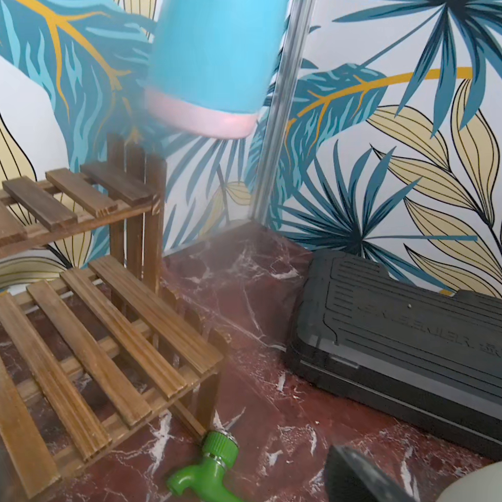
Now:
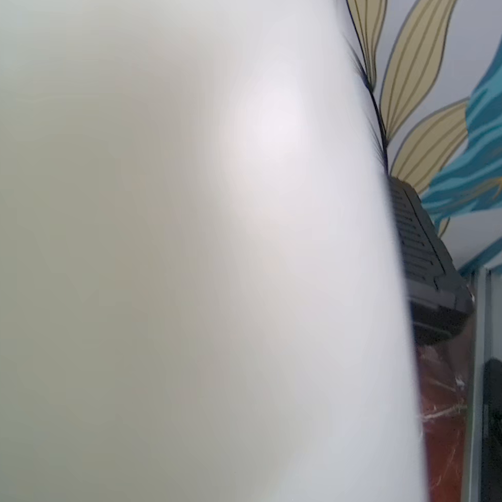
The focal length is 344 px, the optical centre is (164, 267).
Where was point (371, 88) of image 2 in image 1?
[489, 223]
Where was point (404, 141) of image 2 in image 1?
out of view
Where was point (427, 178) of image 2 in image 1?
out of view
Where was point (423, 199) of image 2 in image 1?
out of view
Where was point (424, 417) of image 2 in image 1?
out of view
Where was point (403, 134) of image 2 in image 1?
out of view
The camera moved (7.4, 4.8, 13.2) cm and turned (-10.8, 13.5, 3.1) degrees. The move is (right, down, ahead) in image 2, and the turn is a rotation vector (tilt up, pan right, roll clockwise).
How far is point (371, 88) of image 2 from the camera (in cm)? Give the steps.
Match in image 1: (489, 223)
Lens distortion: small, but non-square pixels can throw off triangulation
Depth ≈ 55.2 cm
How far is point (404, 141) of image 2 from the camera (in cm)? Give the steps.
Match in image 1: out of view, so can't triangulate
Depth ≈ 55.5 cm
